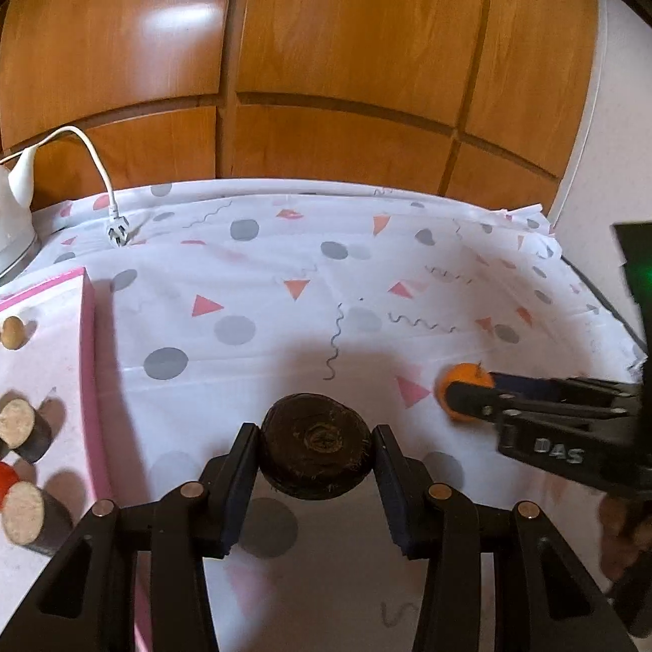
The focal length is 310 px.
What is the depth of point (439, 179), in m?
0.467
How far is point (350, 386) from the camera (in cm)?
20.0
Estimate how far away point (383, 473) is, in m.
0.095
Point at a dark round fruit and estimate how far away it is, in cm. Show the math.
Location: (315, 454)
Endpoints: (260, 446), (371, 446)
Size in pixels = 371 − 260 = 111 px
Actual size ≈ 4.0 cm
Distance = focal length × actual size ÷ size in pixels = 310 × 4.0 ÷ 111 = 11.2 cm
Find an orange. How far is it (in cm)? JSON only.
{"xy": [466, 372], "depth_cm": 18.3}
